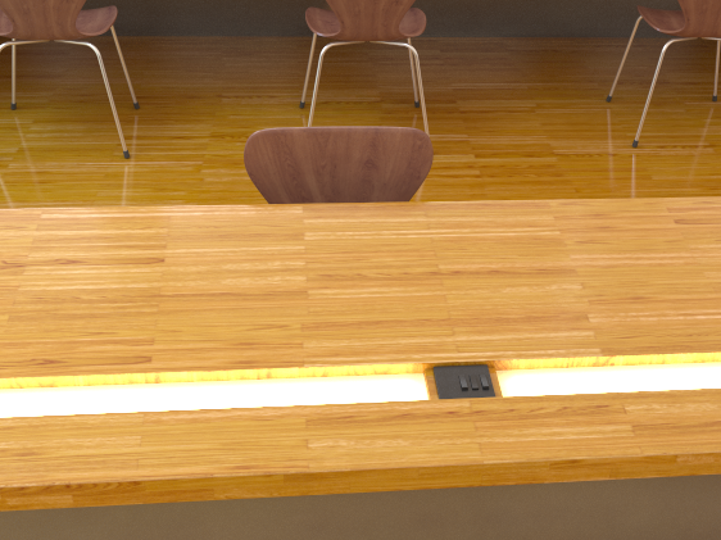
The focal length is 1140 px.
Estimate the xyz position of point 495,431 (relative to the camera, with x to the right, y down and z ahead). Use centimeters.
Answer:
(20, 24, 171)

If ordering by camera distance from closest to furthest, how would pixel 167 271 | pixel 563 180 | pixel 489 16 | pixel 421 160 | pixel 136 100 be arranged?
pixel 167 271
pixel 421 160
pixel 563 180
pixel 136 100
pixel 489 16

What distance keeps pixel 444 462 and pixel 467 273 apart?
1.64 feet

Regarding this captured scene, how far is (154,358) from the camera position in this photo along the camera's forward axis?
1848mm

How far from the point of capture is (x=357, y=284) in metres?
2.03

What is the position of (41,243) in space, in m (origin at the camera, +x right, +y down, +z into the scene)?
(-0.58, -0.05, 2.13)

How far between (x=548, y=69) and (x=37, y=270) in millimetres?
2749

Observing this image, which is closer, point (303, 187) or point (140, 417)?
point (140, 417)

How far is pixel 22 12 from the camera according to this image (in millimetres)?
3418

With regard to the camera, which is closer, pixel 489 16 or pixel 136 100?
pixel 136 100

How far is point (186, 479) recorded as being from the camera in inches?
64.0

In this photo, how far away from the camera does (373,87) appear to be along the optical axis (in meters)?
4.17

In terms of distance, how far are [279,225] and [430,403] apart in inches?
23.1

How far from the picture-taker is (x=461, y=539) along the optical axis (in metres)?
1.76

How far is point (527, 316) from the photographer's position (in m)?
1.96

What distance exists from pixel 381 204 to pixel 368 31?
1.40 meters

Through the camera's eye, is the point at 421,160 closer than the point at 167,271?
No

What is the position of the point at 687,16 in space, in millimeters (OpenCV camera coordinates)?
(1053, -820, 3605)

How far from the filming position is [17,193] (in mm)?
3479

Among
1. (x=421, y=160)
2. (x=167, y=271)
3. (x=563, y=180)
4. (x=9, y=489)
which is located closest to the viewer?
(x=9, y=489)

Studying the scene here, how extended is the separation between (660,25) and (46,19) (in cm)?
196

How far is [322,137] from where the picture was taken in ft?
7.72

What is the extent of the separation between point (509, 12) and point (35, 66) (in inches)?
72.4
